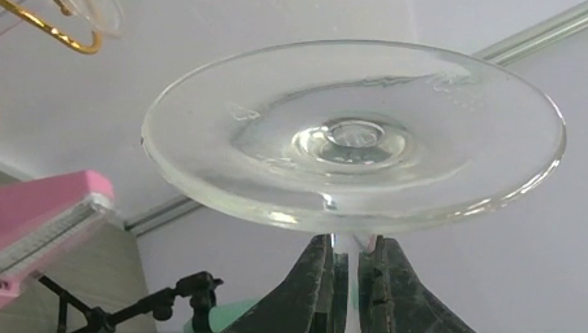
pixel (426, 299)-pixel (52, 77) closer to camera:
pixel (426, 299)
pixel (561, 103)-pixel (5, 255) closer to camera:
pixel (5, 255)
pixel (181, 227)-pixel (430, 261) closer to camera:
pixel (430, 261)
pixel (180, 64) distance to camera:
0.748 meters
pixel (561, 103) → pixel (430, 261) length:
0.346 meters
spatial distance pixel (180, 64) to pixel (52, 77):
0.149 meters
